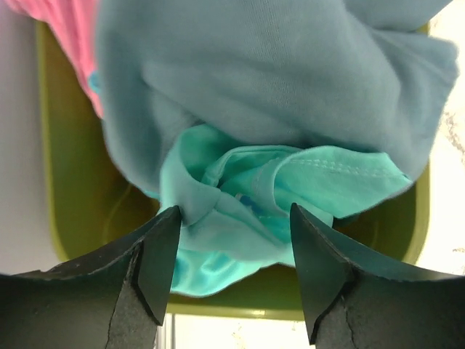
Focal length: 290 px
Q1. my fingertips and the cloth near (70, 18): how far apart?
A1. 201 millimeters

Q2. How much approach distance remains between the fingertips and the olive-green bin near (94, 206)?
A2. 68 millimeters

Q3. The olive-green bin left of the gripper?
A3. Yes

